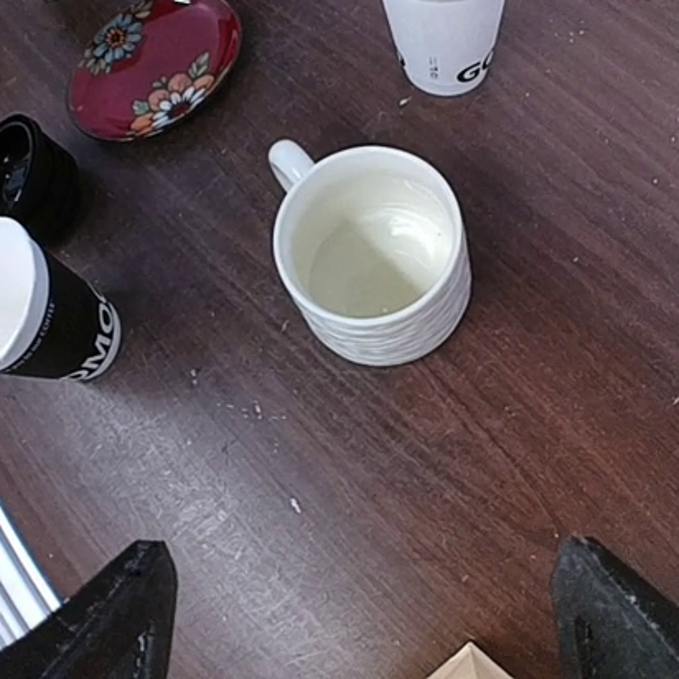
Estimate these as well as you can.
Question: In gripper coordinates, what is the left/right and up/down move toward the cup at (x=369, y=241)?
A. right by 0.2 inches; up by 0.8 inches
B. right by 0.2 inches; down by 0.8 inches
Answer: B

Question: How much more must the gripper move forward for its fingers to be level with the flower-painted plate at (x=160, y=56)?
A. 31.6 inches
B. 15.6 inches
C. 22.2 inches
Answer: B

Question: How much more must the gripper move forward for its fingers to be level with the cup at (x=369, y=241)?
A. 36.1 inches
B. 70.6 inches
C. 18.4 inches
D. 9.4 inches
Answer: D

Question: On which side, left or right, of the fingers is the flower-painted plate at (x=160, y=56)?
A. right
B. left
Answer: B

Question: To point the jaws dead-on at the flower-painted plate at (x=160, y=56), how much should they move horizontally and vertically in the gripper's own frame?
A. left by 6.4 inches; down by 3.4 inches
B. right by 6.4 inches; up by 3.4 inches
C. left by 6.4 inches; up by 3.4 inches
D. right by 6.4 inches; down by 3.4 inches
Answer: C

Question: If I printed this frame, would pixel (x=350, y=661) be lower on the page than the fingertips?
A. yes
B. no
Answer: A

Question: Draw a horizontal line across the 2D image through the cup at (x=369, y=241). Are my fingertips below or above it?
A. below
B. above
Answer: A

